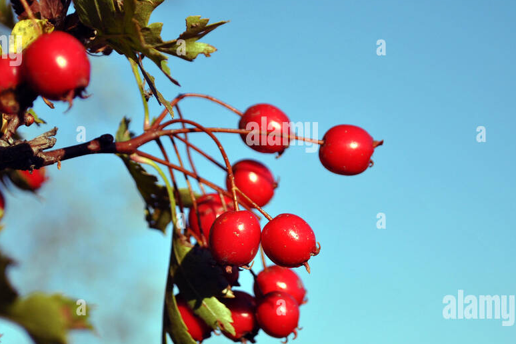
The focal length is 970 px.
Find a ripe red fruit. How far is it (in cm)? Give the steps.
Position in the image: (57, 67)
Opposite edges: (36, 39), (79, 95)
Apparent span = √((79 − 36)² + (95 − 39)²) = 71 px
Physical span ≈ 1.1 cm
Depth = focal length × physical span ÷ apparent span = 970 × 1.1 ÷ 71 = 15.0 cm
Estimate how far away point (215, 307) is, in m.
0.199
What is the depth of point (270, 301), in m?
0.206
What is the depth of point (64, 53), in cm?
14.7
